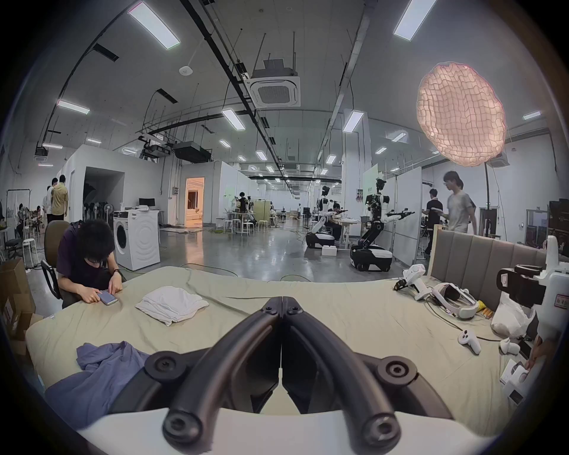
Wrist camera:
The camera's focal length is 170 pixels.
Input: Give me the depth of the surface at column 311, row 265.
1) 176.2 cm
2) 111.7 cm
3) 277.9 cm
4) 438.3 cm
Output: 3) 277.9 cm
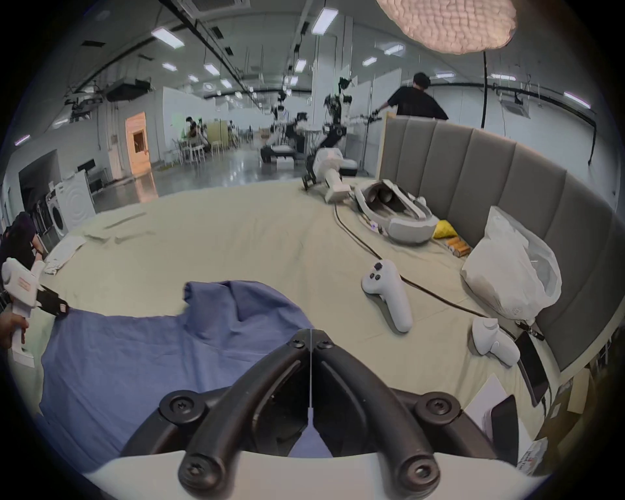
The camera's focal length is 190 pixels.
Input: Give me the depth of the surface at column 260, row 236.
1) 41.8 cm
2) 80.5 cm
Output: 1) 41.8 cm
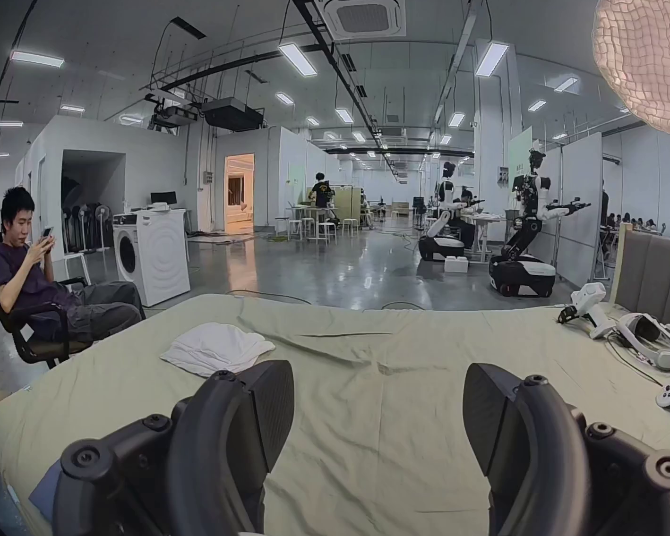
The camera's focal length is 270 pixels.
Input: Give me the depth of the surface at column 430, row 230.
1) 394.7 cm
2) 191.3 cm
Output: 1) 394.7 cm
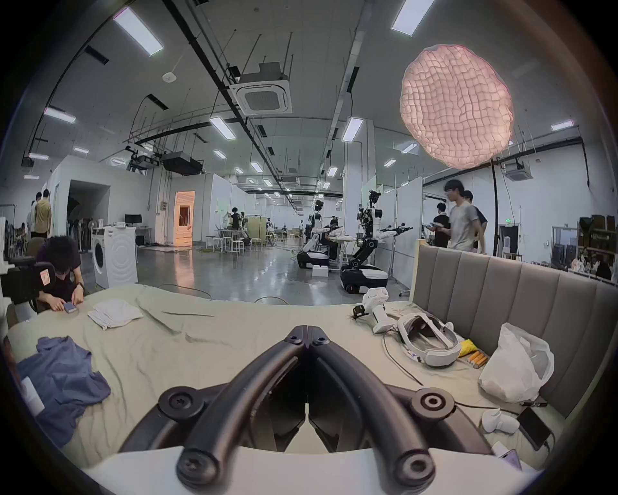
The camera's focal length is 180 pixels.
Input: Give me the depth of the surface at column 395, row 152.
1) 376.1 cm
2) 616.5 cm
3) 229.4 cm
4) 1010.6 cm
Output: 2) 616.5 cm
